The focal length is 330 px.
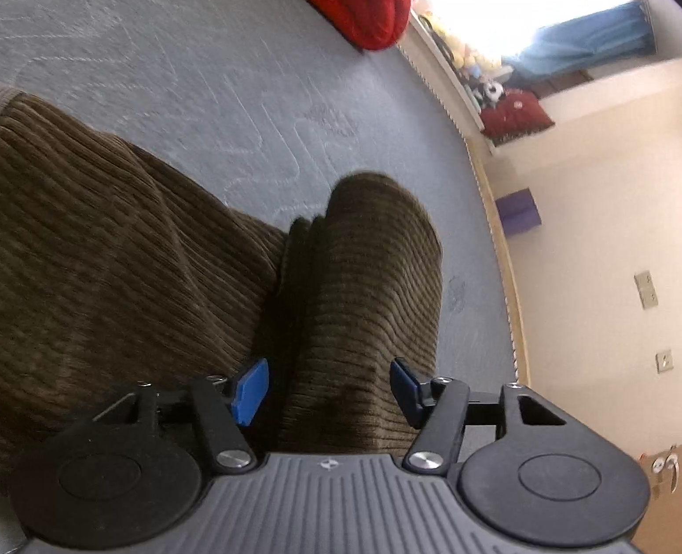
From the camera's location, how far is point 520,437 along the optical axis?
63 millimetres

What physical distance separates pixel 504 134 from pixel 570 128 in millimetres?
431

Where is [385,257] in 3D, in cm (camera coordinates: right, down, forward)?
(2.5, -1.1, 18.4)

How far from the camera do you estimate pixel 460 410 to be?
8.3 cm

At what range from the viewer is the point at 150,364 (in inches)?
5.89

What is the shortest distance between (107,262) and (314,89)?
45.8 centimetres

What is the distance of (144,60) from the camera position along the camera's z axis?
0.230 meters

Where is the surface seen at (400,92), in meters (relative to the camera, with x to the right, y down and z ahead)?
(0.177, -0.548, 0.855)

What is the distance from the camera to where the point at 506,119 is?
1365 mm

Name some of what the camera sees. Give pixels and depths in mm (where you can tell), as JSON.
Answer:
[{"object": "grey mat", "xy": [209, 79], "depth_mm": 296}, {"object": "pants", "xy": [376, 271]}, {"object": "purple box", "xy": [517, 214], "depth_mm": 1397}]

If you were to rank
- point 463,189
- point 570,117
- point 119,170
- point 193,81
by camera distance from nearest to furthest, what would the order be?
point 119,170, point 193,81, point 463,189, point 570,117

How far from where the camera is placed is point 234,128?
31.1 cm

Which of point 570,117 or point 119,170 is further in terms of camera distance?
point 570,117

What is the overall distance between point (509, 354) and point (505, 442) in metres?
1.124

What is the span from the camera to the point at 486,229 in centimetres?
121.0

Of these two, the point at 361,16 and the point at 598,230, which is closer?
the point at 361,16

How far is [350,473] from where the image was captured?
57mm

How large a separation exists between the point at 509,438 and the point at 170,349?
16.6 cm
